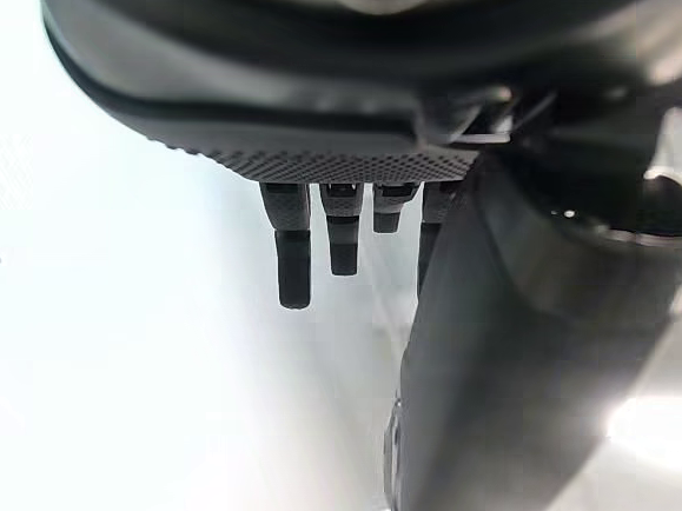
The point at column 167, row 10 lies at roughly 4.1 cm from the camera.
The camera sees the point at column 285, row 261 at a depth of 14.6 cm.
Looking through the camera, the point at column 489, row 75 is about 4.3 cm away.
Checking the point at column 293, row 204 against the point at column 444, row 390, the farther from the camera turns out to be the point at column 293, row 204.
